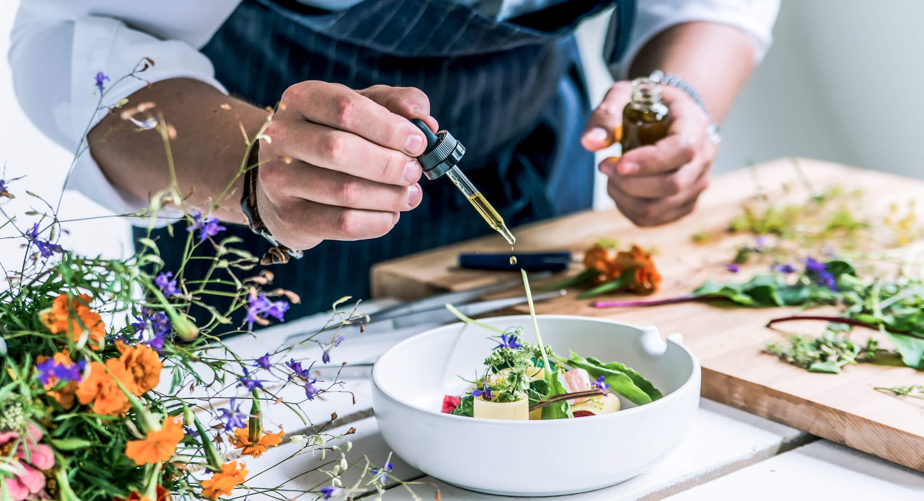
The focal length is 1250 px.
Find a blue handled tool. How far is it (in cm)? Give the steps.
Position in the image: (519, 263)
Edge pixels: (459, 261), (570, 261)
Size in pixels = 570 - 459 = 111 px
Real size ~ 8.7 cm
Depth = focal length * real size / size in pixels = 1250 * 8.7 / 111 = 98.0 cm
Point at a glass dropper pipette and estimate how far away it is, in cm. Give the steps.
Position in the image: (448, 165)
Edge pixels: (413, 118), (512, 244)
Size in pixels = sqrt((512 - 413)**2 + (244 - 118)**2) = 160 px
Real size ~ 9.0 cm
Depth = focal length * real size / size in pixels = 1250 * 9.0 / 160 = 70.3 cm
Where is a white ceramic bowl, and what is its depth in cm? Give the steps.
Position in the image: (530, 440)
Edge pixels: (375, 412), (697, 404)
Size in pixels = sqrt((697 - 375)**2 + (412 - 404)**2) = 322 px
Real size ~ 17.0 cm
Depth = focal length * real size / size in pixels = 1250 * 17.0 / 322 = 66.0 cm
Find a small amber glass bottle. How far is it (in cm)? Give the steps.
Position in the image: (644, 116)
Edge pixels: (637, 147), (650, 80)
Size in pixels = sqrt((650 - 637)**2 + (147 - 80)**2) = 68 px
Real size ~ 5.1 cm
Depth = focal length * real size / size in pixels = 1250 * 5.1 / 68 = 93.8 cm
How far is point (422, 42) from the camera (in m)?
1.003
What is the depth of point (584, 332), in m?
0.769
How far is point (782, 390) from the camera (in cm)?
75.0
